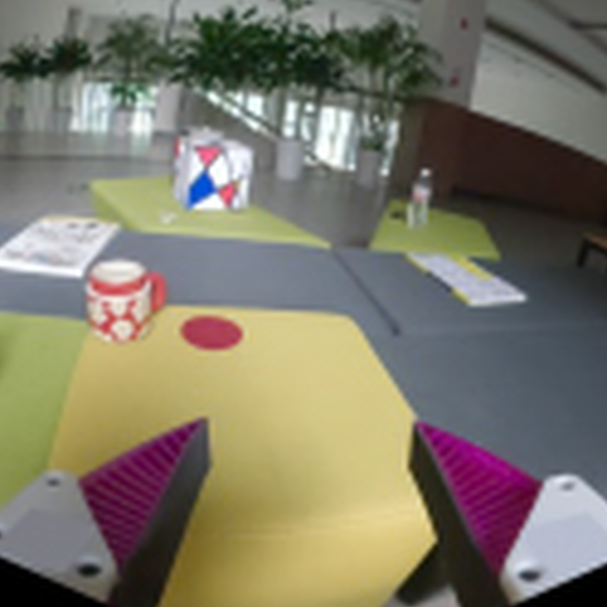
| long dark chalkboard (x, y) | not in view |
| pixel of the red-and-white patterned cup | column 123, row 298 |
| can see the flat red disc | yep |
